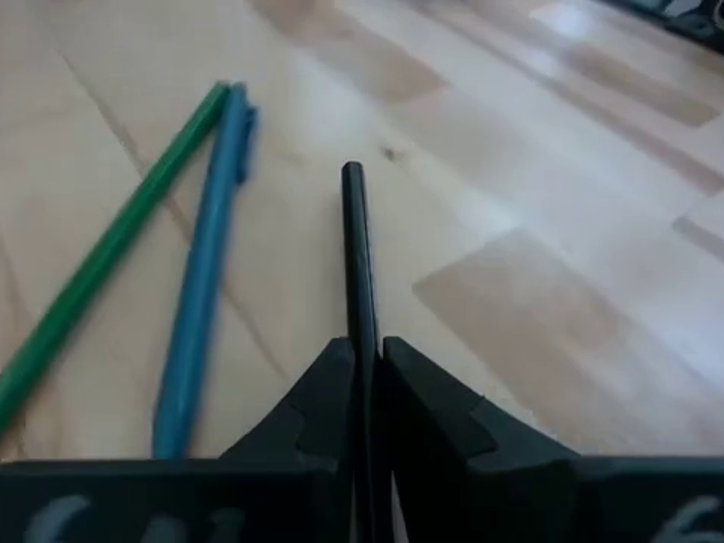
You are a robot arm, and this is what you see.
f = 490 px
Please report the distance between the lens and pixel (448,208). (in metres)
Looks like 0.160m.
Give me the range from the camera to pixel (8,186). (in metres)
I'd estimate 0.142m.
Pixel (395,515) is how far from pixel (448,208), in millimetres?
It comes to 96mm.
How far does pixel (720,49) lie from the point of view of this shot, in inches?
Pixel (720,49) sits about 10.3in away.
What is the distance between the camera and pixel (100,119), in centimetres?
16.9cm.
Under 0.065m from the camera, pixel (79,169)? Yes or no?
no
